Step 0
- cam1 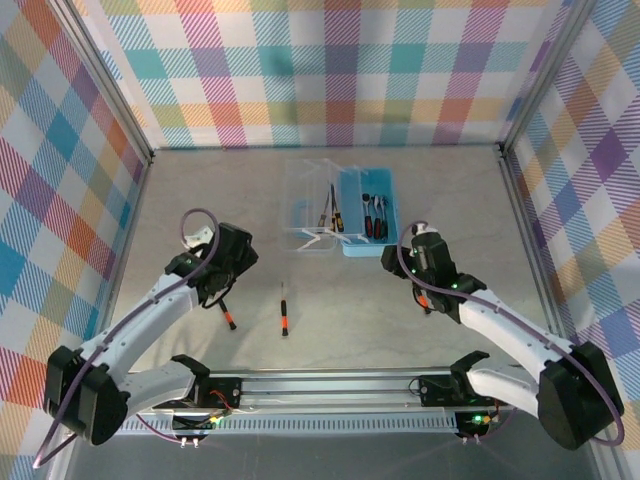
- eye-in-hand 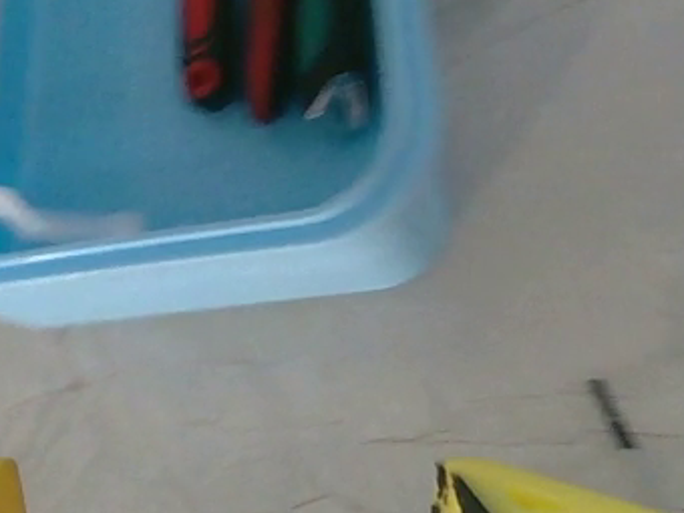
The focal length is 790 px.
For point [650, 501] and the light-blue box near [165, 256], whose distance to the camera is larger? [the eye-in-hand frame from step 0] That's point [650, 501].
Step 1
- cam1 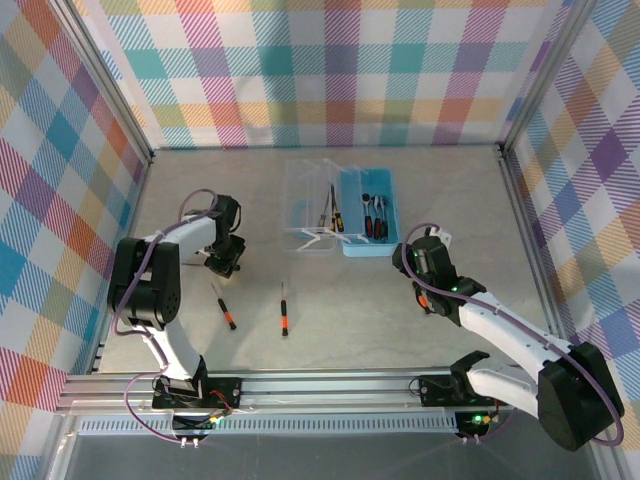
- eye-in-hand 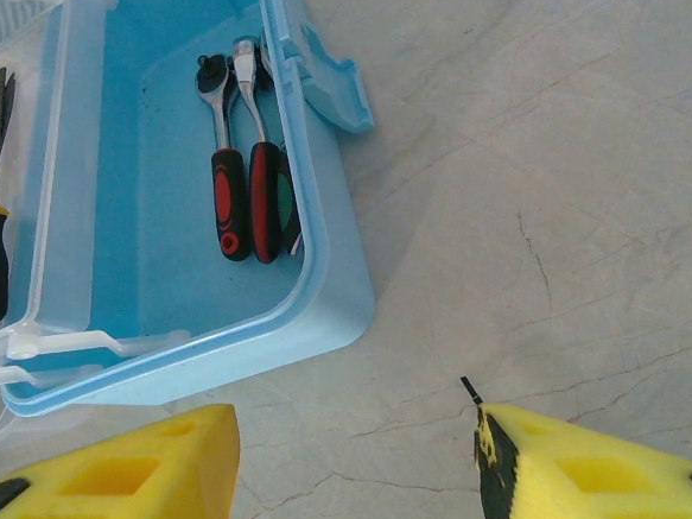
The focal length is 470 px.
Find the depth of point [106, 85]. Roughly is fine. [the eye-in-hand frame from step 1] The camera is 31cm from point [106, 85].
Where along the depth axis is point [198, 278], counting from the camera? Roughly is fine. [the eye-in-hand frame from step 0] About 18cm from the camera.
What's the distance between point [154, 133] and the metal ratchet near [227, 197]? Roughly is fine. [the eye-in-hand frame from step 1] It comes to 11cm.
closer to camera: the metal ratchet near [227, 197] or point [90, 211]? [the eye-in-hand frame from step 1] It looks like point [90, 211] is nearer.
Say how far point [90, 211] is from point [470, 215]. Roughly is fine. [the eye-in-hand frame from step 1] Straight line: 16cm.
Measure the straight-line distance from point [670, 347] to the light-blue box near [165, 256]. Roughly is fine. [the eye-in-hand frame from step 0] Estimated: 11cm.
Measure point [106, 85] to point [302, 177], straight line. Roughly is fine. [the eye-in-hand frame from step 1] 23cm or so.
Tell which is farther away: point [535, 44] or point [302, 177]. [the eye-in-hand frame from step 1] Point [535, 44] is farther.
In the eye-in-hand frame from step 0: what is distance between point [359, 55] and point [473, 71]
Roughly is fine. 3cm or so.
